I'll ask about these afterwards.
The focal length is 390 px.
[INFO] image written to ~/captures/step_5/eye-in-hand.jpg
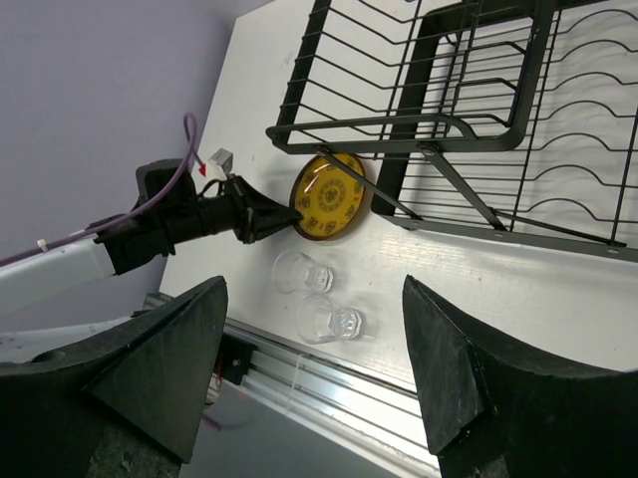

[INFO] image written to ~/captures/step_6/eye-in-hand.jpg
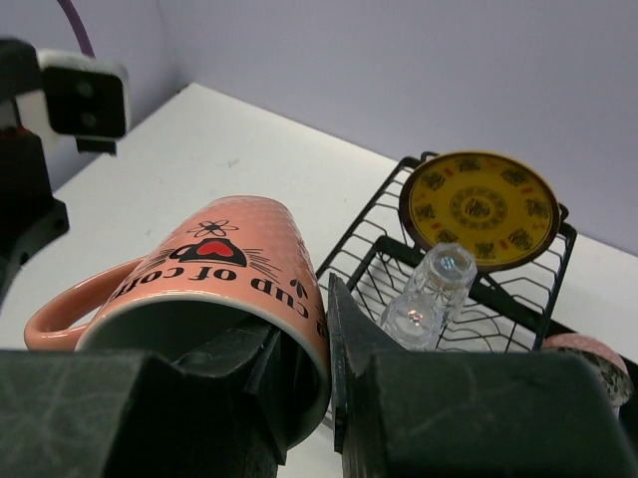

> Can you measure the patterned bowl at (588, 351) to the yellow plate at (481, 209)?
243mm
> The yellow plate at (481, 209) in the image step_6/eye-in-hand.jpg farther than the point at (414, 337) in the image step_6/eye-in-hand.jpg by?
67mm
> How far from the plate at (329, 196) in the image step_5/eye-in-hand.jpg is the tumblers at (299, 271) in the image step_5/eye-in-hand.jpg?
128mm
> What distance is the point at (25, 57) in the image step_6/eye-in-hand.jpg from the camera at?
177mm
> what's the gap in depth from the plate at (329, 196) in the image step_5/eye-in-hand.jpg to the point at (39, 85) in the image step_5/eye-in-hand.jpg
114mm
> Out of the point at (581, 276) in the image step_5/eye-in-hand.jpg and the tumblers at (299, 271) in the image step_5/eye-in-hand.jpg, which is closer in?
the point at (581, 276) in the image step_5/eye-in-hand.jpg
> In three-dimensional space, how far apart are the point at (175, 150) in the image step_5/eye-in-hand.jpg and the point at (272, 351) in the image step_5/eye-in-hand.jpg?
571mm
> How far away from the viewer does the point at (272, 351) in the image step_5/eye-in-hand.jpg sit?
619mm
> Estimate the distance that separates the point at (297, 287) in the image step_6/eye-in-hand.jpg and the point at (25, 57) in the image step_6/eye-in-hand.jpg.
173mm
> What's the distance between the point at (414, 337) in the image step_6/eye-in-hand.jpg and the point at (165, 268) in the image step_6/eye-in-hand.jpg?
264mm
